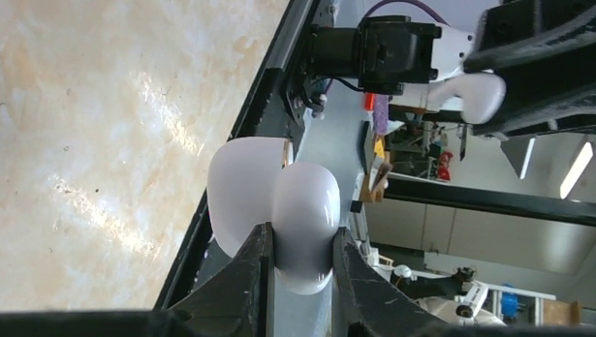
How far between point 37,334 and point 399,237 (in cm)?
497.3

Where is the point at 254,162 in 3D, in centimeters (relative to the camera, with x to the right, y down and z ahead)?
(-1.6, -0.2, 15.3)

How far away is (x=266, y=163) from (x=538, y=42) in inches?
4.11

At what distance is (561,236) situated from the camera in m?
3.845

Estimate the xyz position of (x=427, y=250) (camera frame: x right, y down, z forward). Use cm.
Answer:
(147.6, 93.3, 471.0)

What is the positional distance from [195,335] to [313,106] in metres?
0.522

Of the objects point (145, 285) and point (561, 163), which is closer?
point (145, 285)

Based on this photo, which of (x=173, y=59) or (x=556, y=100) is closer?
(x=556, y=100)

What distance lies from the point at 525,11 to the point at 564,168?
4775 mm

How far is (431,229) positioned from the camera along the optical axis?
14.855 ft

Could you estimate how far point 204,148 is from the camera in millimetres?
347

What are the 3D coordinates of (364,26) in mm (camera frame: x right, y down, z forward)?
(80, -171, 509)

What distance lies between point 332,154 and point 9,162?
0.593 metres

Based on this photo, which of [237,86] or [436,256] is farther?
[436,256]

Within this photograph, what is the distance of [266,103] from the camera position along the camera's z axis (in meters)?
0.456

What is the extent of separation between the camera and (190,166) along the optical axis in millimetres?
328

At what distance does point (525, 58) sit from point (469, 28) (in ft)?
2.459

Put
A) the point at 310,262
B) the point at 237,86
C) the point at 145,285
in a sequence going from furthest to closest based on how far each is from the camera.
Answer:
the point at 237,86
the point at 145,285
the point at 310,262

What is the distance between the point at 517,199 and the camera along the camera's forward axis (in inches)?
157.32

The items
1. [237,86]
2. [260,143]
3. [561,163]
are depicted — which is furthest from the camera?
[561,163]

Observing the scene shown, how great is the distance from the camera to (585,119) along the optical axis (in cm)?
19.2

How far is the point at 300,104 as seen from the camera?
0.525 meters

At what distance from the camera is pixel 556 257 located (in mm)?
3986
